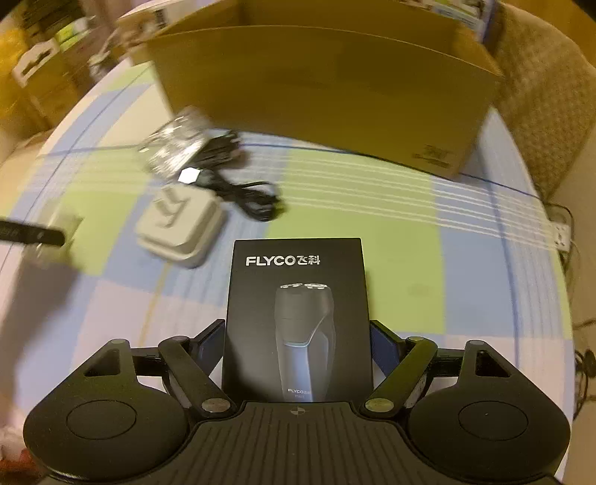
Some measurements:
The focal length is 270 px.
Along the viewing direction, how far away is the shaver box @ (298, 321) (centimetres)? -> The distance between the lens and the shaver box @ (298, 321) is 12.3 cm.
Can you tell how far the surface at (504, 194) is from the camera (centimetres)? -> The surface at (504, 194) has a depth from the camera of 23.7 cm.
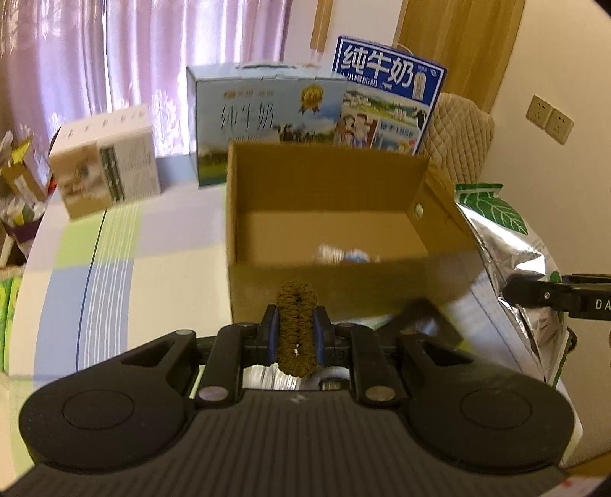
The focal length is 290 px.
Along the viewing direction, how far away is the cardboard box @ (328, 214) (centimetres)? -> The distance between the lens and the cardboard box @ (328, 214) is 48.5 cm.
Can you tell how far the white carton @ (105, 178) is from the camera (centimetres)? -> The white carton @ (105, 178) has a depth from the camera of 37.4 cm.
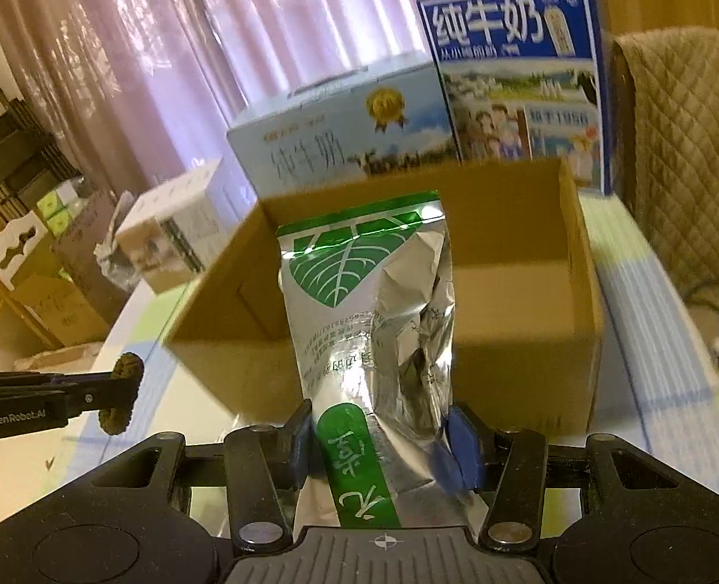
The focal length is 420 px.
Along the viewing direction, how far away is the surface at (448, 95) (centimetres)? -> The distance between the lens and the surface at (448, 95) is 52.5 cm.
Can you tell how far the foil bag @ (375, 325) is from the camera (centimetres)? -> The foil bag @ (375, 325) has a depth from the camera of 13.2 cm.
